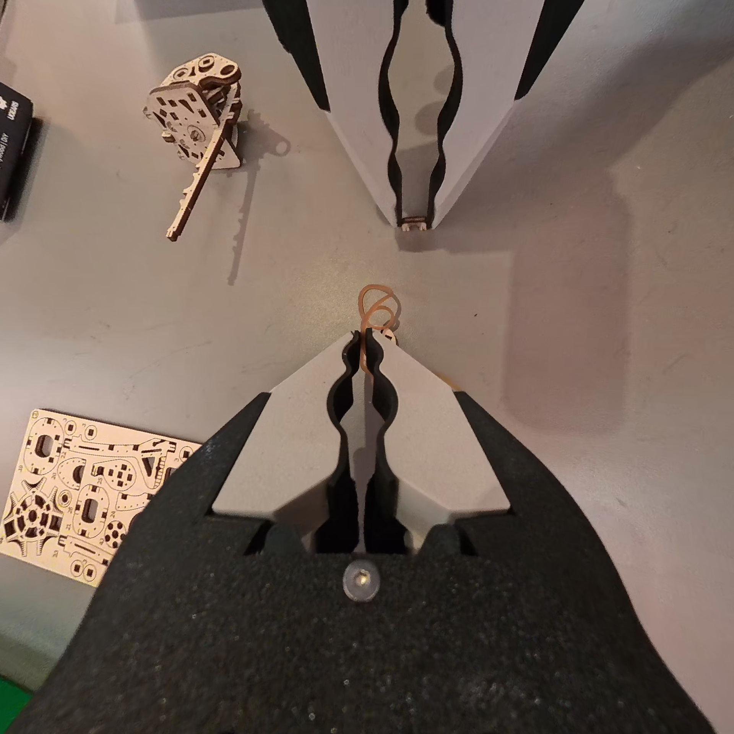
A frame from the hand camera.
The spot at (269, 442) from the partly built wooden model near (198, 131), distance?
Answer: 19.9 centimeters
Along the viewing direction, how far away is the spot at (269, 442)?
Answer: 7.9 centimeters
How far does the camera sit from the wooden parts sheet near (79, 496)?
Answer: 18.8 centimeters
